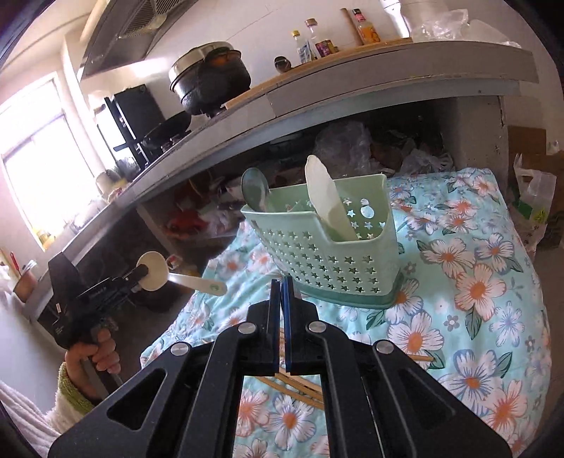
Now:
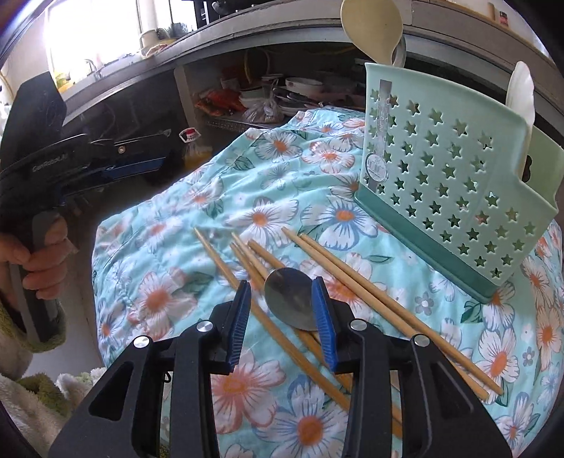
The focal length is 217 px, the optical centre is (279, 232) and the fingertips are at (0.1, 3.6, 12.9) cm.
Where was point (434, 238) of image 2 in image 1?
[327, 289]
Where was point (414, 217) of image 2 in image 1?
[311, 283]
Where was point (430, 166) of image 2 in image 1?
[296, 257]
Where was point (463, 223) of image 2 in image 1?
[331, 276]
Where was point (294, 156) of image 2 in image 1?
[243, 270]
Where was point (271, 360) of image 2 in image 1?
[259, 390]
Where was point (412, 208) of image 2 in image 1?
[306, 279]
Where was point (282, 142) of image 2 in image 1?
[232, 262]
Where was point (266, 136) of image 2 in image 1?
[221, 262]
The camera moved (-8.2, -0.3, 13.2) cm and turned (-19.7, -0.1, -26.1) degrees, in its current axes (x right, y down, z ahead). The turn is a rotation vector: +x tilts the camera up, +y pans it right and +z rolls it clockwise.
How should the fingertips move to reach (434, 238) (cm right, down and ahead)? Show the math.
Same point in image 1: (327, 289)
Lens distortion: too large to triangulate
Depth by eye: about 14.4 cm
Right of the camera: about 12.6 cm
Down from the camera: about 0.4 cm
From the fingertips = (right, down, depth) - fingertips = (12.6, 0.4, 14.4) - (0.1, 3.6, 12.9) = (12.5, -3.2, 1.5) cm
Between the fingers? no
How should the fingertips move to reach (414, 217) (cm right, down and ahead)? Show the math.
Same point in image 1: (311, 283)
Lens distortion: too large to triangulate
Depth by eye: about 15.5 cm
Right of the camera: about 11.2 cm
Down from the camera: about -1.3 cm
From the fingertips = (right, down, depth) - fingertips = (11.2, -1.3, 15.5) - (0.1, 3.6, 12.9) = (11.1, -4.9, 2.6) cm
Between the fingers? no
